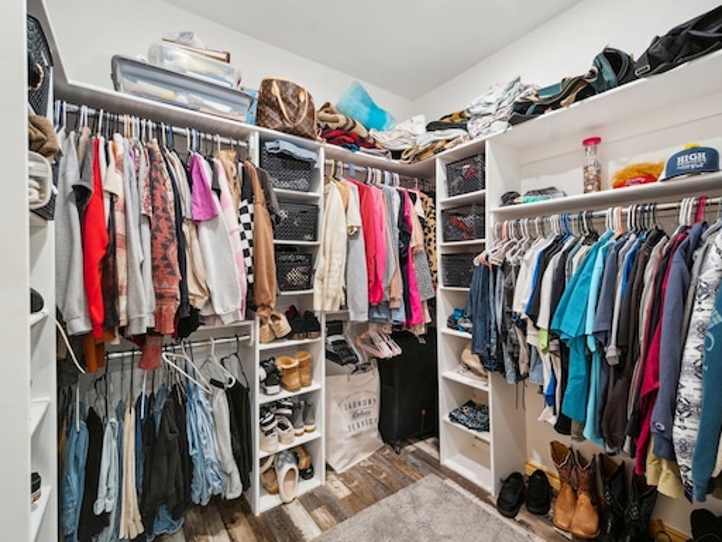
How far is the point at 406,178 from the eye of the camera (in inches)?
102

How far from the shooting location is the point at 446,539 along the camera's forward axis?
60.4 inches

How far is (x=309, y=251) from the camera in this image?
209cm

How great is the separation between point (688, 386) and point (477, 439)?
1576 millimetres

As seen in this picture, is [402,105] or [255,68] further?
[402,105]

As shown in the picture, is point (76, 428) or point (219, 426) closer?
point (76, 428)

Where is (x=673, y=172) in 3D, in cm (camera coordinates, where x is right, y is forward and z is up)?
(122, 115, 38)

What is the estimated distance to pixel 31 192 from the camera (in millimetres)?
967

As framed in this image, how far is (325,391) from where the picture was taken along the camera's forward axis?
205 cm

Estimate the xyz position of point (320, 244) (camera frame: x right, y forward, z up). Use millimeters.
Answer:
(-218, 1927, 154)

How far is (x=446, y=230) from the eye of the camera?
2179 millimetres

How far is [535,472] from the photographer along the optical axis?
1.81m

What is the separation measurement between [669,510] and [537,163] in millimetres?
1893

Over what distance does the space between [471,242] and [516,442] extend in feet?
4.21

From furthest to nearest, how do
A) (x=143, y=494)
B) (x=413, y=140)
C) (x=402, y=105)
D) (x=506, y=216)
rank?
(x=402, y=105)
(x=413, y=140)
(x=506, y=216)
(x=143, y=494)

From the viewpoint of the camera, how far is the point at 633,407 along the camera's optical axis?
3.64 feet

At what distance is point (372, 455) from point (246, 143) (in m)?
2.15

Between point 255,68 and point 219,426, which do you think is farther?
point 255,68

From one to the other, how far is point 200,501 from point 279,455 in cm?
42

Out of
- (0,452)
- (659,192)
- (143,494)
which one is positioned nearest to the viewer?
(0,452)

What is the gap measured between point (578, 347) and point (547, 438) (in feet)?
3.01

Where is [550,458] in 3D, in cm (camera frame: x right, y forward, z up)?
(117, 190, -114)

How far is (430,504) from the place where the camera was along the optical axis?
1767 millimetres
